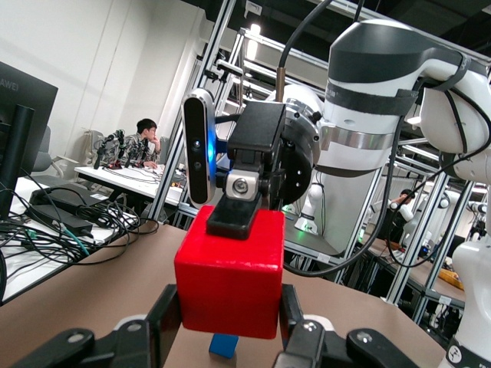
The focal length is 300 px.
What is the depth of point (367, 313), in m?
1.152
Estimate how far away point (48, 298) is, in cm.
58.2
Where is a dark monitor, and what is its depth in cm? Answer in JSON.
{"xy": [26, 96], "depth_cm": 84.3}
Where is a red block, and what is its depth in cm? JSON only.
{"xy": [229, 277], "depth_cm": 13.6}
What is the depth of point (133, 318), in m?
0.119
